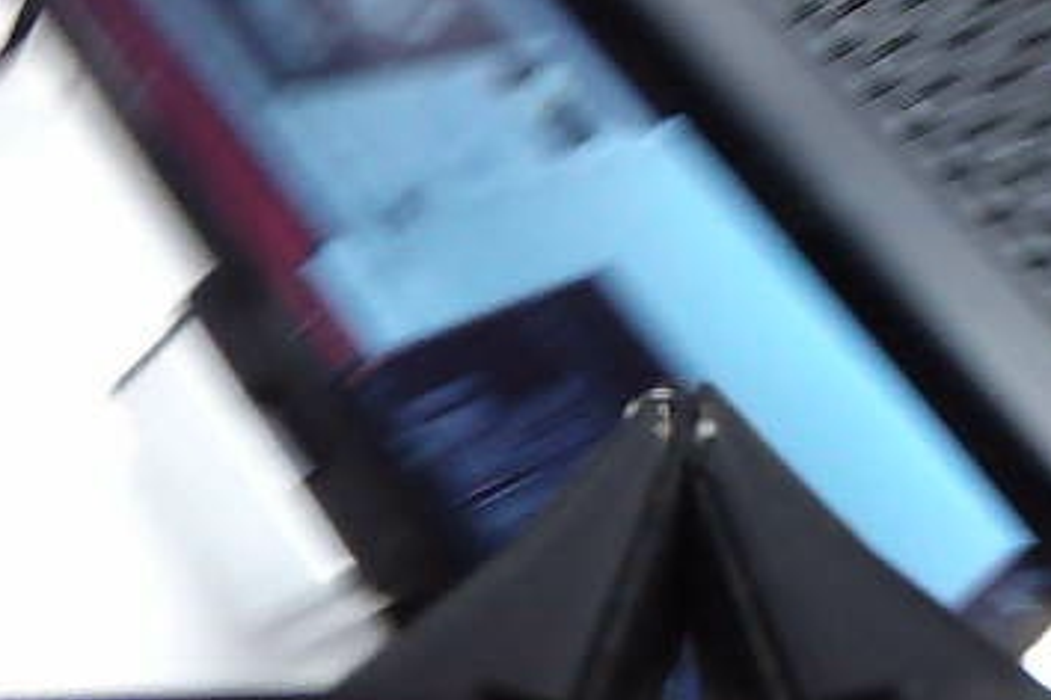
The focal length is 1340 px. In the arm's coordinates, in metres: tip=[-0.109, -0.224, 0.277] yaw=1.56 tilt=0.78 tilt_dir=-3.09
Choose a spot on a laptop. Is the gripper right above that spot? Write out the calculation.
Laptop: pixel (904, 191)
Going straight down, the gripper lands at: (756, 666)
Error right in the image ≈ 0.047 m
Error up in the image ≈ 0.126 m
Image right, in the arm's axes = (cos(yaw), sin(yaw)) = (cos(1.56), sin(1.56)) = (0.011, 1.000)
Image up, in the arm's axes = (-sin(yaw), cos(yaw)) = (-1.000, 0.011)
Move = error right × image right + error up × image up = 0.047 × (0.011, 1.000) + 0.126 × (-1.000, 0.011) = (-0.125, 0.048) m
Target = tip + move = (-0.109, -0.224) + (-0.125, 0.048) = (-0.234, -0.176) m
Length of the move = √((-0.125)² + 0.048²) = 0.134 m
Lined up (within 0.02 m)? 0.134 ≥ 0.02, so no
